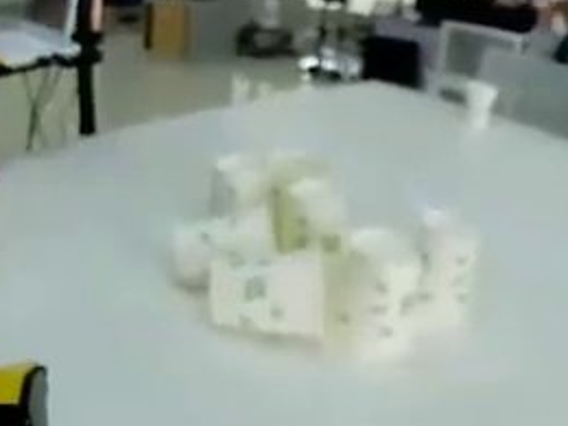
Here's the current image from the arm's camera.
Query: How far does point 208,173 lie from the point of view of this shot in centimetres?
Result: 63.1 cm
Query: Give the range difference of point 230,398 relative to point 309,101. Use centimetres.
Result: -72.7 cm
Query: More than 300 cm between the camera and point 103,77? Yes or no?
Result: yes
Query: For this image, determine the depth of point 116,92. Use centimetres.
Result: 397.8 cm
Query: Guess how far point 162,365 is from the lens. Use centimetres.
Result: 32.1 cm
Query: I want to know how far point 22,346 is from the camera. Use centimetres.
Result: 31.4 cm
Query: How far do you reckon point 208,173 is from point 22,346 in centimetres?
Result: 36.9 cm
